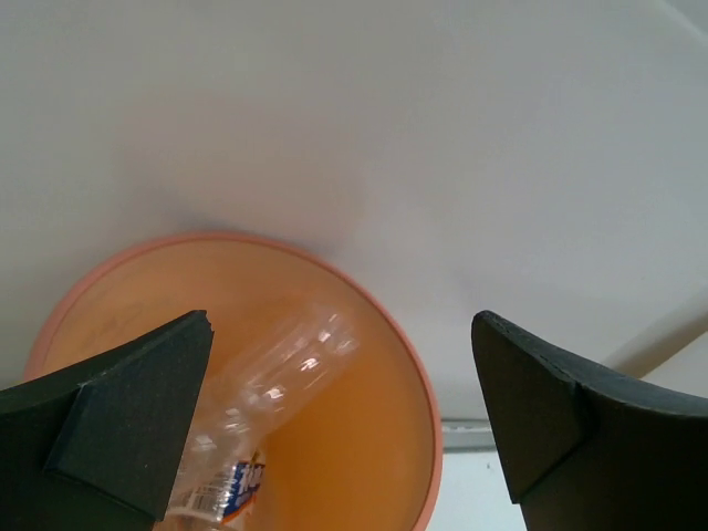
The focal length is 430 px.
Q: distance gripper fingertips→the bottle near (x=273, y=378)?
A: About 8.9 inches.
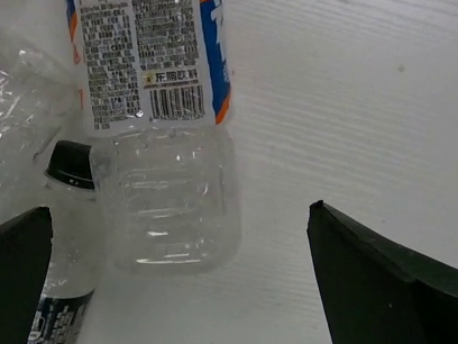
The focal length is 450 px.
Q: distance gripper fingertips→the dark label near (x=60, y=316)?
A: About 4.3 inches.
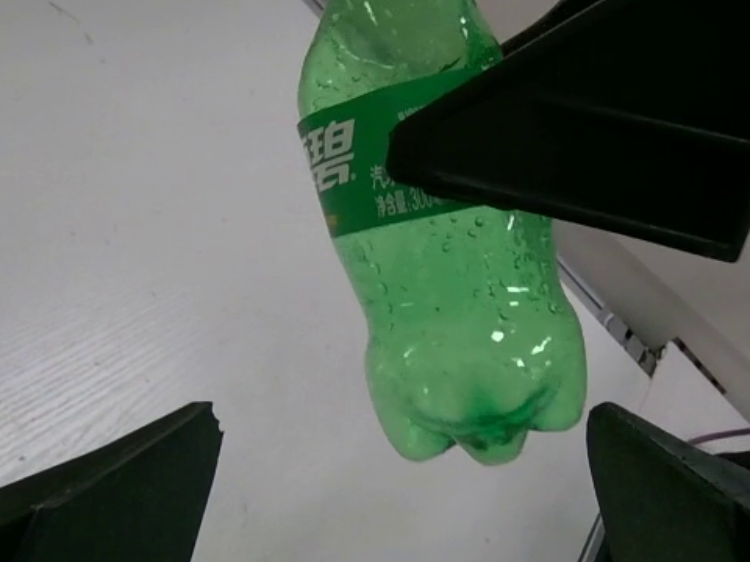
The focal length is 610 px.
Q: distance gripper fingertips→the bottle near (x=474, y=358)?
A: About 0.9 inches.
